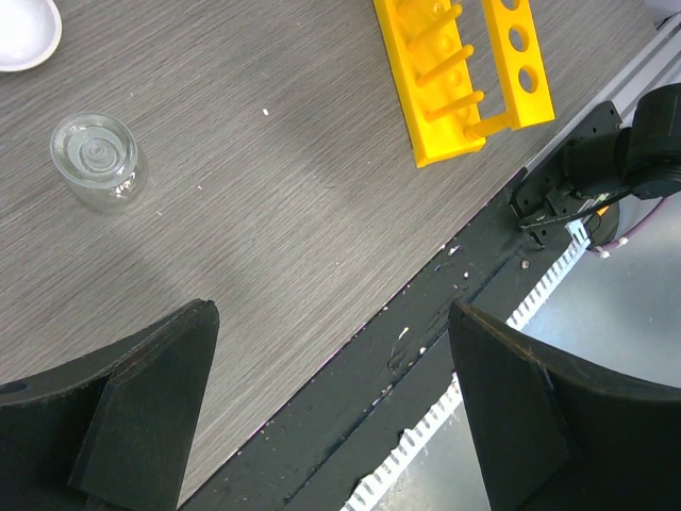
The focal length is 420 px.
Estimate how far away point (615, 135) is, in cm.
40.1
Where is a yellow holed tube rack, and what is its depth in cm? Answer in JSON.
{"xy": [429, 55], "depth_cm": 37.7}
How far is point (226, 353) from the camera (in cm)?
31.7
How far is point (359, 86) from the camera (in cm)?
36.4
